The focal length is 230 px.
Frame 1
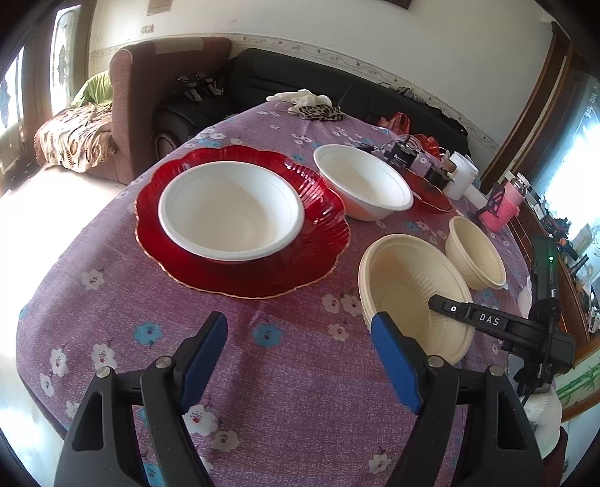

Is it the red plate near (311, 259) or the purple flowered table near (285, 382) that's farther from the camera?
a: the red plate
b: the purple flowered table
a
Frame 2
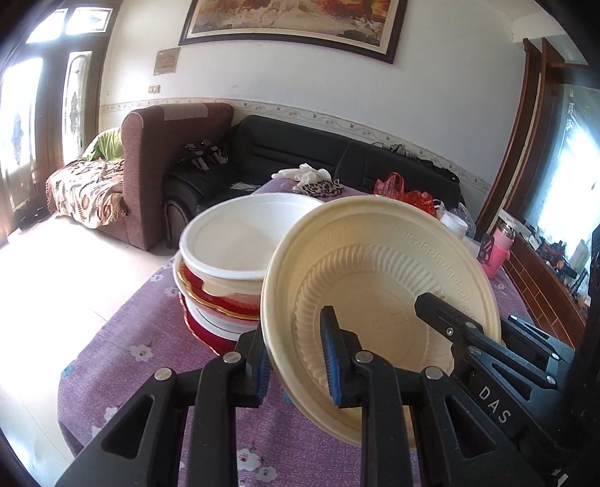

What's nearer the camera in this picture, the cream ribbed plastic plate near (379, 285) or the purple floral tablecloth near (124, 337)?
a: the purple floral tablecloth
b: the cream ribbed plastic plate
b
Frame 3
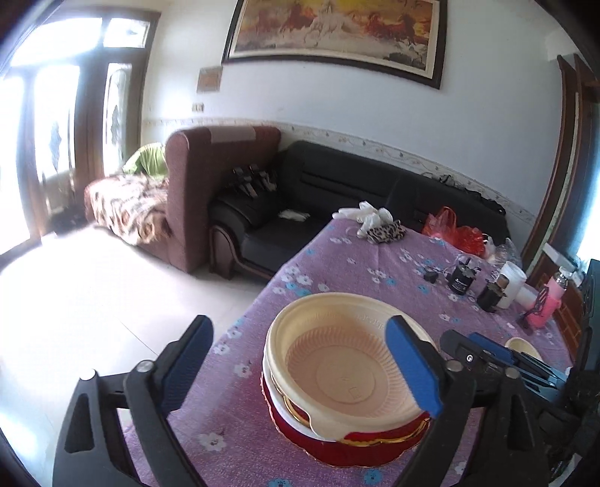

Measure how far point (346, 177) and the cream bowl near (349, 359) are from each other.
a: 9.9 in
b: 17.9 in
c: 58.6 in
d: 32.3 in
c
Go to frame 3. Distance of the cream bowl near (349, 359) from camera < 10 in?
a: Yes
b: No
a
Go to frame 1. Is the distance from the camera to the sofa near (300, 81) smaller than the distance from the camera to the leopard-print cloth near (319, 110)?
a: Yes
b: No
b
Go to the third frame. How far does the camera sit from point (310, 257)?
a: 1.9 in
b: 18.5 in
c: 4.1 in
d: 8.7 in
b
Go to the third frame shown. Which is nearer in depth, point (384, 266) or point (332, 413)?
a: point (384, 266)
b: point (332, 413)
b
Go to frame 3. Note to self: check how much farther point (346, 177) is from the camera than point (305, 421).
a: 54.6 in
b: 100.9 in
a
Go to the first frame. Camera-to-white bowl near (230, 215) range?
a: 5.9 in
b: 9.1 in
b
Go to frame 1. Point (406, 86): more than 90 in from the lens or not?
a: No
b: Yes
a
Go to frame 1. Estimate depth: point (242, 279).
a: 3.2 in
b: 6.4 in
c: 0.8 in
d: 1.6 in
b
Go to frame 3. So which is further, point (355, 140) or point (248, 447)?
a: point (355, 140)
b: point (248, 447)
a
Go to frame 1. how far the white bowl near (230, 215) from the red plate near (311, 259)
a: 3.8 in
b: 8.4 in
a
